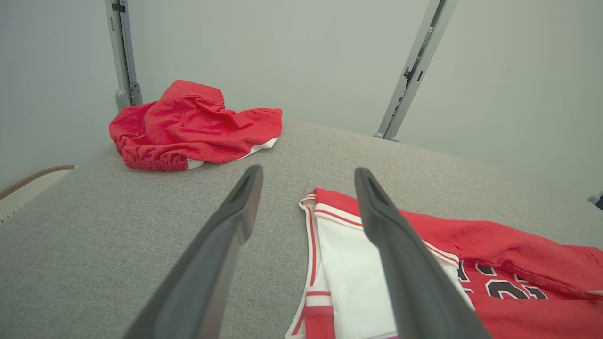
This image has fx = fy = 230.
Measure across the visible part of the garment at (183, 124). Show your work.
Real span ~ 25.8 cm
Edges: (112, 139), (266, 108)
Span in the image = sqrt((266 - 112)**2 + (139 - 108)**2) = 157 px
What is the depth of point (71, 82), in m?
0.564
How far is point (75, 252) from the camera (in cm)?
20.1
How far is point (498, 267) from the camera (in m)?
0.270
